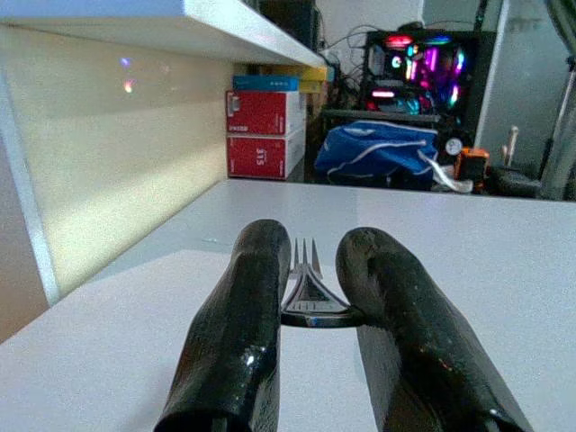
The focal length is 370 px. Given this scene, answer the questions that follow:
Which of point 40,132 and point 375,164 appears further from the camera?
point 375,164

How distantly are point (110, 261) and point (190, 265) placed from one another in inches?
4.48

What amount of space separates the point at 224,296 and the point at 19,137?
37.7 centimetres

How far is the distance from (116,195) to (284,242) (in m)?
0.461

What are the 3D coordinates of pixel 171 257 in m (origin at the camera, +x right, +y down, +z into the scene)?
(-0.153, 0.058, 0.486)

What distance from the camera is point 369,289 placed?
7.9cm

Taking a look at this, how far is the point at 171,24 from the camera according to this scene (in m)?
0.326

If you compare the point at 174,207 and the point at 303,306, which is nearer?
the point at 303,306

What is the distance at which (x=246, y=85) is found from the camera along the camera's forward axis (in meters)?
0.914

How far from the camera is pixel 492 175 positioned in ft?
2.948

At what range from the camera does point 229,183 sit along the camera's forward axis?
0.850 meters

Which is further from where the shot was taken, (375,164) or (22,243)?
(375,164)

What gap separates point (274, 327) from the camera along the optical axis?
6.2 centimetres

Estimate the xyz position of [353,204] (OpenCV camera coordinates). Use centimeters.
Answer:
(13.4, -1.9, 74.0)

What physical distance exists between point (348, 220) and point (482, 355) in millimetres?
590

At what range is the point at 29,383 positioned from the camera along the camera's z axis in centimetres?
28.7

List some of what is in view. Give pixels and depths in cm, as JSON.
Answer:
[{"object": "silver fork", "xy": [305, 275], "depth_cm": 11.3}]

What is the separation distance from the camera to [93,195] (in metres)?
0.447
